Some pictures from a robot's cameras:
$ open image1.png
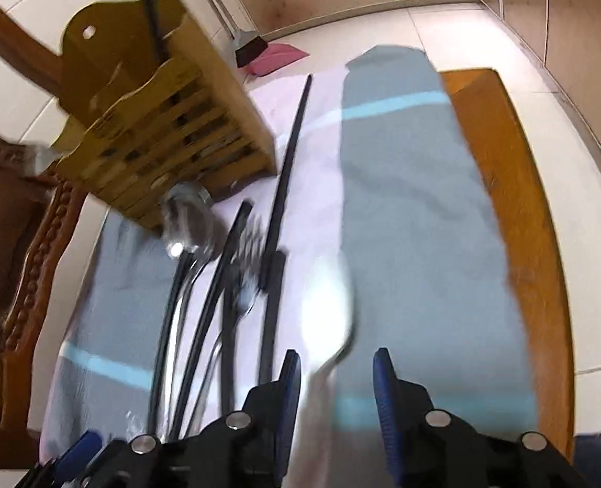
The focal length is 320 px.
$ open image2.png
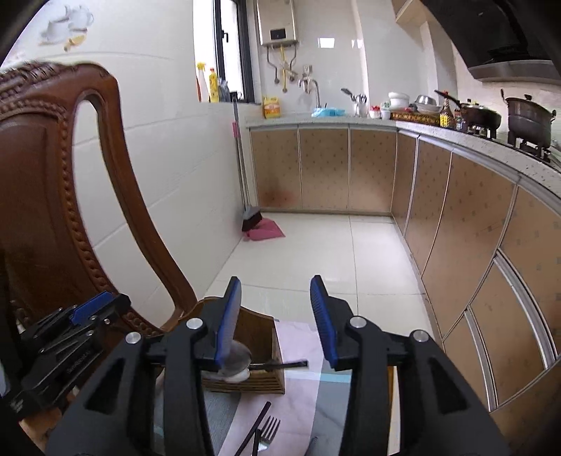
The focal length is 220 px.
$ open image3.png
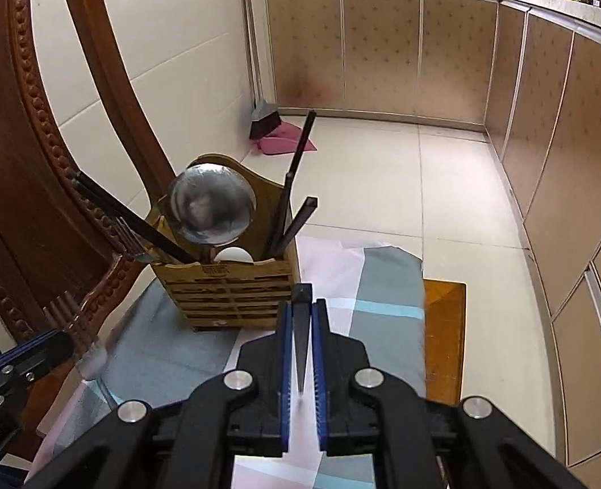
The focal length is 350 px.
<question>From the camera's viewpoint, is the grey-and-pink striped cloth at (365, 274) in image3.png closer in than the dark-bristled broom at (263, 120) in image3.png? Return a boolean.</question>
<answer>True</answer>
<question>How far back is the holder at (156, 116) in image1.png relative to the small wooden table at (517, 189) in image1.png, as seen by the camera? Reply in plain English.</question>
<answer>The holder at (156, 116) in image1.png is more remote from the camera than the small wooden table at (517, 189) in image1.png by 2.5 centimeters.</answer>
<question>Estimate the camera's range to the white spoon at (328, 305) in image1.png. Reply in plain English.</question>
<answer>The white spoon at (328, 305) in image1.png is at a depth of 17.7 centimeters.</answer>
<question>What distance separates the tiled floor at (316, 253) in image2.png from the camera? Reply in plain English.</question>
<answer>The distance between the lens and the tiled floor at (316, 253) in image2.png is 137.1 centimeters.</answer>
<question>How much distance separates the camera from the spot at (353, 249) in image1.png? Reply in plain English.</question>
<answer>The spot at (353, 249) in image1.png has a depth from the camera of 18.6 centimeters.</answer>
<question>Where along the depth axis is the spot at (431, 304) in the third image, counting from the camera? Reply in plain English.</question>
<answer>The spot at (431, 304) in the third image has a depth from the camera of 41.7 centimeters.</answer>
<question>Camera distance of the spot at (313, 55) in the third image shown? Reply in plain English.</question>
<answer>Seen from the camera, the spot at (313, 55) in the third image shown lies at a depth of 161.2 centimeters.</answer>
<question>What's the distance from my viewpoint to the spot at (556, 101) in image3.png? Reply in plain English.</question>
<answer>Relative to the camera, the spot at (556, 101) in image3.png sits at a depth of 75.0 centimeters.</answer>
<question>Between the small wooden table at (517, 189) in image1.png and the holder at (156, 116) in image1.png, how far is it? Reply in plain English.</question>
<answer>The holder at (156, 116) in image1.png and the small wooden table at (517, 189) in image1.png sit about 23.6 centimeters from each other.</answer>
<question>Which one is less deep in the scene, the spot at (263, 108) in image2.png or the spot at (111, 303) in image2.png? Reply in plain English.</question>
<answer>Comparing how far the spot at (263, 108) in image2.png and the spot at (111, 303) in image2.png are from the camera, the nearer is the spot at (111, 303) in image2.png.</answer>
